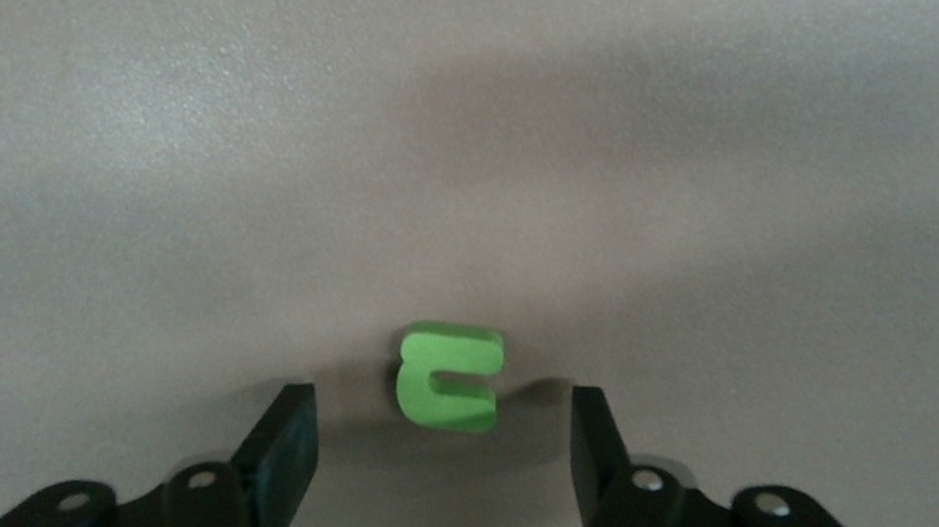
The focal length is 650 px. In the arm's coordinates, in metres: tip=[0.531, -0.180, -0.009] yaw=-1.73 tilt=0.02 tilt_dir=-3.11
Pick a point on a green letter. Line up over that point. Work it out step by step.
Green letter: at (419, 377)
Spot straight below the gripper: (441, 438)
Gap right in the picture ~ -0.004 m
Gap up in the picture ~ 0.021 m
Picture right, in the arm's axes = (cos(yaw), sin(yaw)) = (cos(-1.73), sin(-1.73)) = (-0.159, -0.987)
Picture up, in the arm's axes = (-sin(yaw), cos(yaw)) = (0.987, -0.159)
Move = gap right * picture right + gap up * picture up = -0.004 * (-0.159, -0.987) + 0.021 * (0.987, -0.159) = (0.021, 0.001) m
Goal = tip + move = (0.531, -0.180) + (0.021, 0.001) = (0.552, -0.179) m
Distance to move = sqrt(0.021**2 + 0.001**2) = 0.021 m
Lined up before moving (within 0.02 m)? 0.021 >= 0.02, so no
